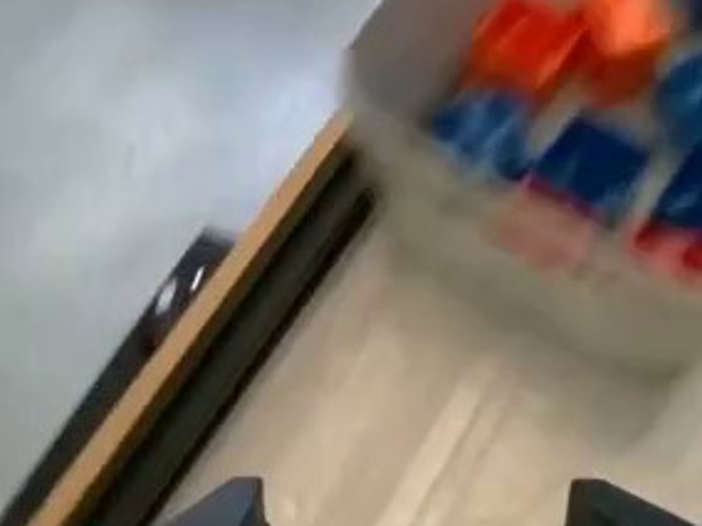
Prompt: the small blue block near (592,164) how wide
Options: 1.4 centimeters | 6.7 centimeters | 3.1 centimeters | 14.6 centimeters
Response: 3.1 centimeters

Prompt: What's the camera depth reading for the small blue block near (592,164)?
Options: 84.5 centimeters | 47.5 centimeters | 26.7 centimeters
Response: 26.7 centimeters

